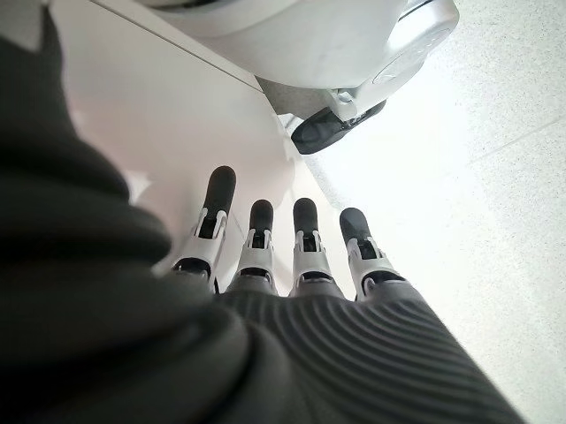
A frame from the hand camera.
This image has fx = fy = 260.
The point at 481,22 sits 0.42 m from the camera.
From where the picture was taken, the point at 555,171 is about 0.45 m away.
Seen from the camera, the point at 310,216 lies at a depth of 0.13 m.
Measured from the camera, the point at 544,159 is 0.45 m away.
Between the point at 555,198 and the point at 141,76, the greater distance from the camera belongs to the point at 555,198.
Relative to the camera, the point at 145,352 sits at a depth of 0.05 m.
